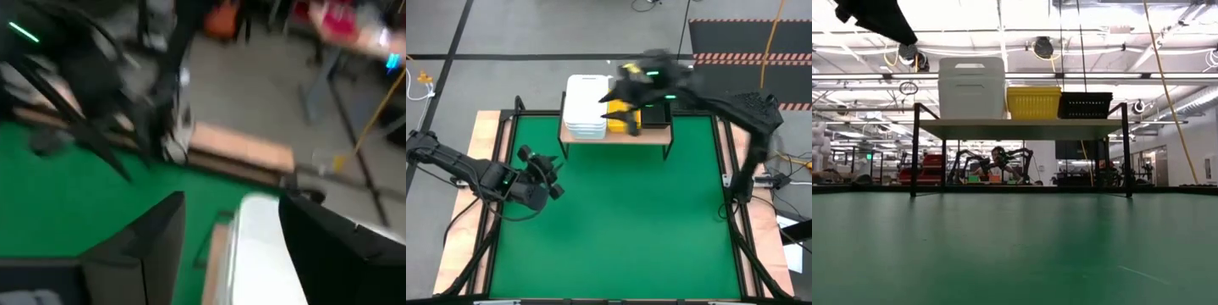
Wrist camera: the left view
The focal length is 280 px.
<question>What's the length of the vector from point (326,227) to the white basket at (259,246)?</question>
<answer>30.8 centimeters</answer>
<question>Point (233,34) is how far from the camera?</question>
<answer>313.4 centimeters</answer>
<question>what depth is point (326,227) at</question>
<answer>7.2 centimeters</answer>
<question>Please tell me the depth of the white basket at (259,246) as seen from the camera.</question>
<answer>35.9 centimeters</answer>
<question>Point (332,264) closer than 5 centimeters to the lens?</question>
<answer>no</answer>
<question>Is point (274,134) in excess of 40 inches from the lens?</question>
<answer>yes</answer>
